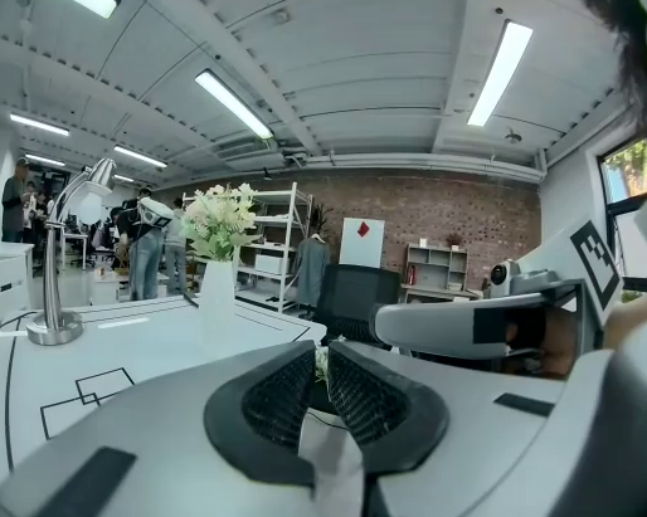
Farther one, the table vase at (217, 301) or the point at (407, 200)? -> the point at (407, 200)
